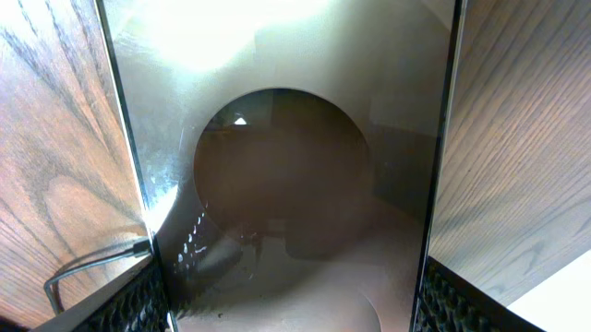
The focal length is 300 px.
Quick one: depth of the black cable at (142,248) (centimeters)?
Somewhere near 25.0 centimetres.

